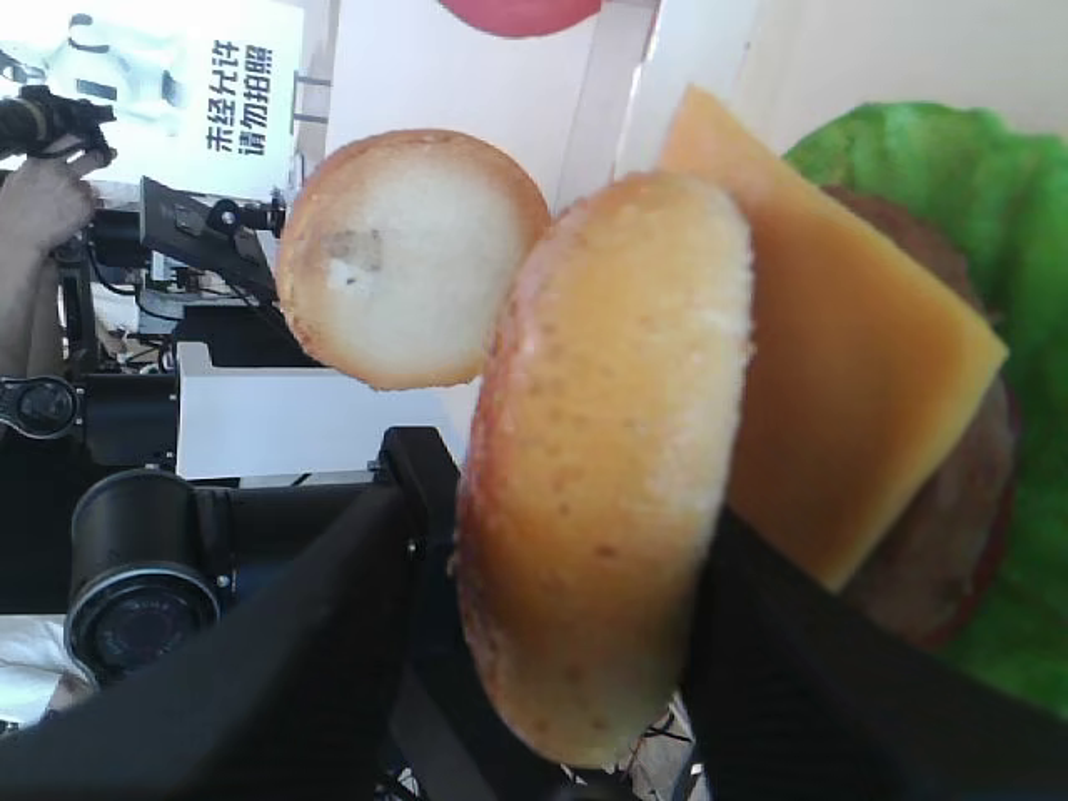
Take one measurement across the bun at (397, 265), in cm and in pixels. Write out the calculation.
Real size ≈ 9.0 cm
Edges: (347, 372), (460, 134)
Size in pixels = √((460 − 347)² + (372 − 134)²) = 263 px
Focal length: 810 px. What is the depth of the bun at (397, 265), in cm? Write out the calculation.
Depth = focal length × real size / size in pixels = 810 × 9.0 / 263 = 27.7 cm
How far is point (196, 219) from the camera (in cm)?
114.1
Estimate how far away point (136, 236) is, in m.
1.38
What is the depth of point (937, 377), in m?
0.11
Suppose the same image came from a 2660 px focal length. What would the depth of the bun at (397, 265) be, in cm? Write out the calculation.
Depth = focal length × real size / size in pixels = 2660 × 9.0 / 263 = 91.0 cm
